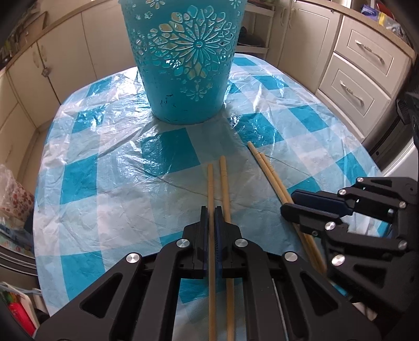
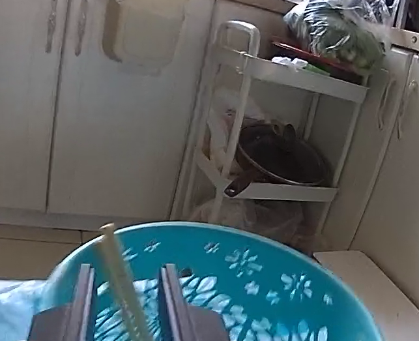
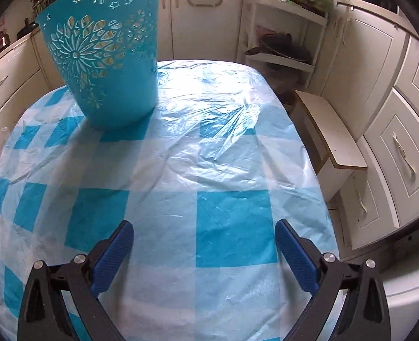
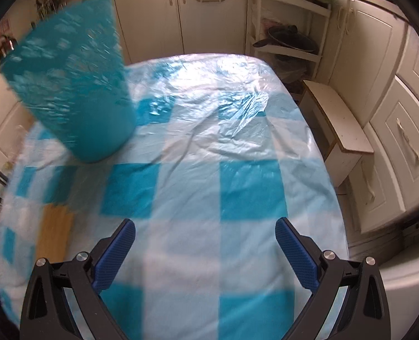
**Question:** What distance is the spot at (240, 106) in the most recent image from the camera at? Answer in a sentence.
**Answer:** The distance from the camera to the spot at (240, 106) in the most recent image is 0.194m.

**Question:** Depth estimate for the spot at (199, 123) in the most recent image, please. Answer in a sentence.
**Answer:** Measured from the camera, the spot at (199, 123) in the most recent image is 0.182m away.

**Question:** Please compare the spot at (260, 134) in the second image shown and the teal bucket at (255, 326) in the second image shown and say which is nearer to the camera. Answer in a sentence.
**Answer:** Out of the spot at (260, 134) in the second image shown and the teal bucket at (255, 326) in the second image shown, closest to the camera is the teal bucket at (255, 326) in the second image shown.

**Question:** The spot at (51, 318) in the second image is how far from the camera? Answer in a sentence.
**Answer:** The image puts the spot at (51, 318) in the second image at a depth of 0.085m.

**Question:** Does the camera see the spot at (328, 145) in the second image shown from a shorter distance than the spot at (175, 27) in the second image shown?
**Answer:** no

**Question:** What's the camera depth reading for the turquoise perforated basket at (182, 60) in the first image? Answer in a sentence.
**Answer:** The camera's distance to the turquoise perforated basket at (182, 60) in the first image comes out to 0.116m.

